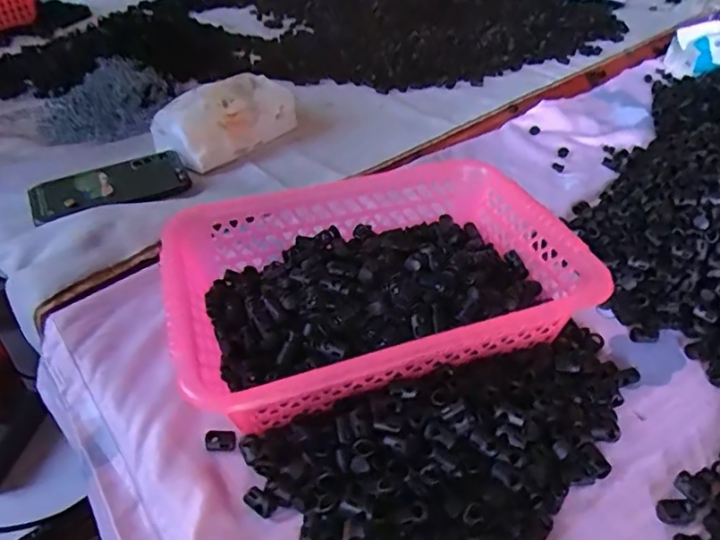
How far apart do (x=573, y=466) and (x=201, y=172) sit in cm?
50.7

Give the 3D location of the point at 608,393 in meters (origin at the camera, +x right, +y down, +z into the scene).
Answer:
(0.178, 0.088, 0.399)

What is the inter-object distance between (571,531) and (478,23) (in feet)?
2.723

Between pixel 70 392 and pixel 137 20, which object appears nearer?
pixel 70 392

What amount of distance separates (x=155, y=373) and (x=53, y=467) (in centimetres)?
41.8

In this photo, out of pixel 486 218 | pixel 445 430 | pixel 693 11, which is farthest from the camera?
pixel 693 11

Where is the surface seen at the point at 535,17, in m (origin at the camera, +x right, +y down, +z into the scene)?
(0.320, -0.462, 1.021)

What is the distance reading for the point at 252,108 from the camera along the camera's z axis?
677mm

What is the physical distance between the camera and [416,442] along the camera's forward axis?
0.356m

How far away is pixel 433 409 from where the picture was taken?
0.367 meters

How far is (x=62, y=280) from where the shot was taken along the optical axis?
0.517 meters

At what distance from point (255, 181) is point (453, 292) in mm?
331

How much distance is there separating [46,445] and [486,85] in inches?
31.98

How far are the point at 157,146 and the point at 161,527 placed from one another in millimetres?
450

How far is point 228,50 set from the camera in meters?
0.923

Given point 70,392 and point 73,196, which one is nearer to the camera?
point 70,392

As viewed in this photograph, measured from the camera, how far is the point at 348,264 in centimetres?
43.0

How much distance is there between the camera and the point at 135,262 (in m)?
0.522

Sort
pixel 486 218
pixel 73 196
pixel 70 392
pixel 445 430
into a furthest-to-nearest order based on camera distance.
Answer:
pixel 73 196 > pixel 486 218 > pixel 70 392 > pixel 445 430

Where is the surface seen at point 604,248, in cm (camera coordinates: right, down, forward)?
(23.0, -2.1, 52.6)

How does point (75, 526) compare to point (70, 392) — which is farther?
point (75, 526)

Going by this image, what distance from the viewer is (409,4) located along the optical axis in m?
1.011

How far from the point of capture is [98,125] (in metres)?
0.716
